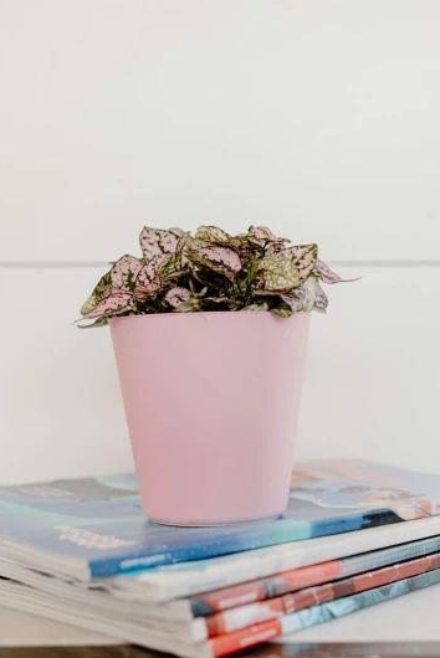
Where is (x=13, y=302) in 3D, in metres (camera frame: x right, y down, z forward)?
(-0.22, -0.03, 0.85)

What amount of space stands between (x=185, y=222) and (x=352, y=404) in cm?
26

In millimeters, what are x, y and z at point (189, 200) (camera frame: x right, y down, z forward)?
(-32, -136, 854)

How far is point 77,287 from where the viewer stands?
2.79ft

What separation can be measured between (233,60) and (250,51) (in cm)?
2

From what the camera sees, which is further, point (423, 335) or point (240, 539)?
point (423, 335)

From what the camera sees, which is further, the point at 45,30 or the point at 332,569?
the point at 45,30

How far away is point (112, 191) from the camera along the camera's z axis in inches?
33.5

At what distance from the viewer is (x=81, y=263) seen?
0.85 meters

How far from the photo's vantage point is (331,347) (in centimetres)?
87

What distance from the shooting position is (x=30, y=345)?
85cm

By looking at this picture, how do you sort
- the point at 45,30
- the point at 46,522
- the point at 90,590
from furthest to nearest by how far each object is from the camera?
the point at 45,30 → the point at 46,522 → the point at 90,590

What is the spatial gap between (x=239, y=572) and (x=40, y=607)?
0.44ft

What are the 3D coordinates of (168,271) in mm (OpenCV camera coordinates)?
(-36, -40, 561)

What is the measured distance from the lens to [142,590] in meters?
0.43

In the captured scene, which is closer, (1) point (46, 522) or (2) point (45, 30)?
(1) point (46, 522)

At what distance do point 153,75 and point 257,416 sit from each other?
45 centimetres

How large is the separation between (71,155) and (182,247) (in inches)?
13.1

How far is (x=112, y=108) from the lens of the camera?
2.78 ft

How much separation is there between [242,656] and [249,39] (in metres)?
0.64

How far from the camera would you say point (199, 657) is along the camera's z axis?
1.38 feet

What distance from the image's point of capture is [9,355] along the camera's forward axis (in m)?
0.85

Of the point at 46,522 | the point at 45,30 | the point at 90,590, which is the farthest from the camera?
the point at 45,30
